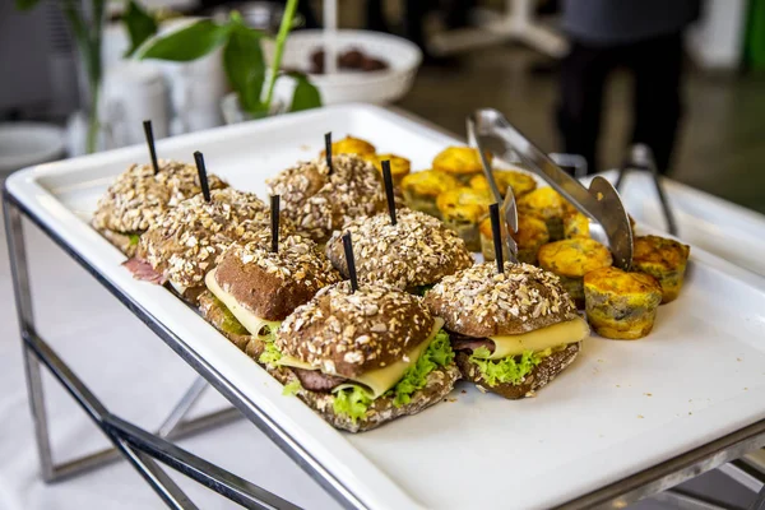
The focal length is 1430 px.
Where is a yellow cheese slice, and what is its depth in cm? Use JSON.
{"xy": [379, 375], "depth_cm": 76.0}
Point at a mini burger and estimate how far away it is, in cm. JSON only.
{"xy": [365, 356], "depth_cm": 75.4}
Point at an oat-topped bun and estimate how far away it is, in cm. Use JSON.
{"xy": [203, 235], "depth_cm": 87.4}
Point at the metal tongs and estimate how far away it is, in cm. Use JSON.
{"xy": [560, 181], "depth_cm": 91.5}
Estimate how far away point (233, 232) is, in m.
0.879
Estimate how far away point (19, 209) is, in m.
0.980
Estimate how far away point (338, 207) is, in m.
0.924
